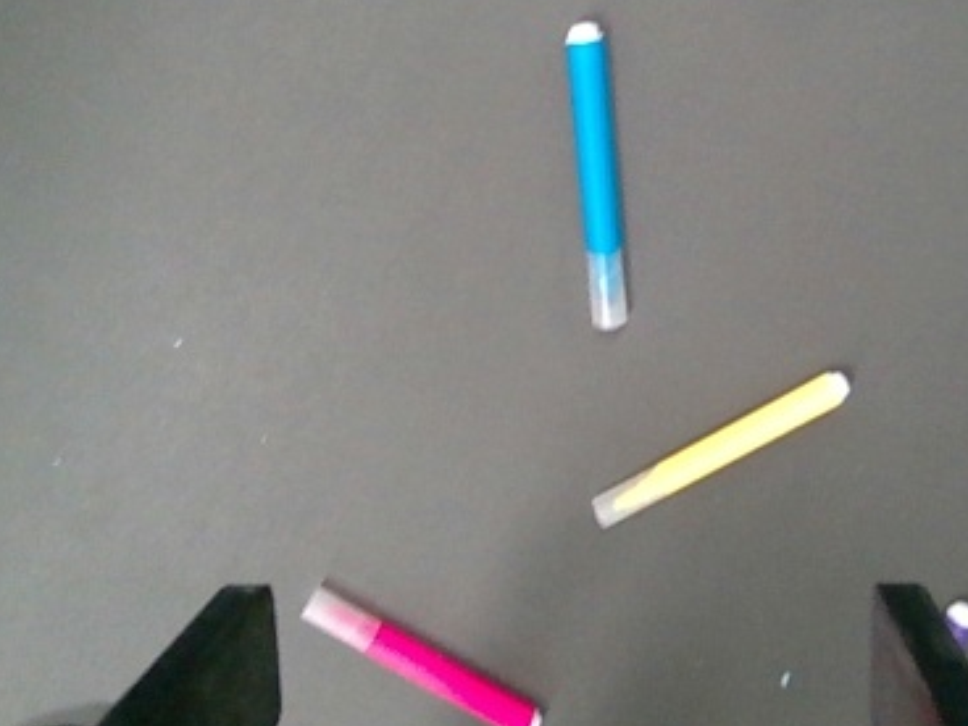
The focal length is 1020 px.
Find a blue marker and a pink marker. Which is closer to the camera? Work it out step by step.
Blue marker: pixel (590, 61), depth ~ 42.9 cm
Pink marker: pixel (395, 651), depth ~ 50.1 cm
Comparison: 42.9 < 50.1
Closer: blue marker
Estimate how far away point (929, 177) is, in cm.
46.1
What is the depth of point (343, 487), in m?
0.483
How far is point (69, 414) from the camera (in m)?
0.464
